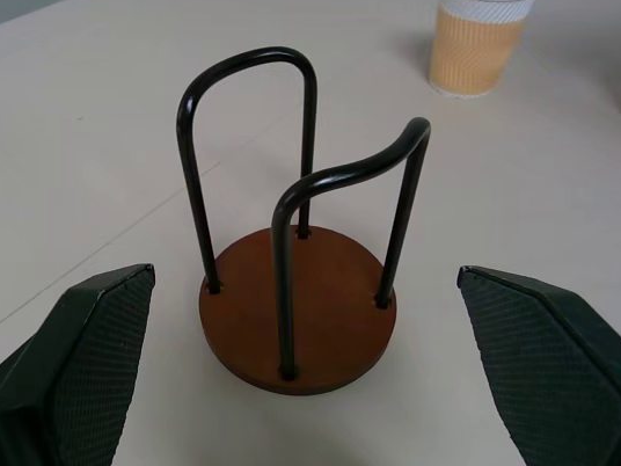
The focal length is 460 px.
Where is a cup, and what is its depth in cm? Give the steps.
Pixel: (484, 6)
Endpoints: (437, 25), (518, 34)
Apparent size = √((518 − 437)² + (34 − 25)²) = 81 px
Real size ≈ 5.8 cm
Depth = focal length × real size ÷ apparent size = 460 × 5.8 ÷ 81 = 32.9 cm
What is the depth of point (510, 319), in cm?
8.4
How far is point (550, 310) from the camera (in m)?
0.074
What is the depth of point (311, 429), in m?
0.190
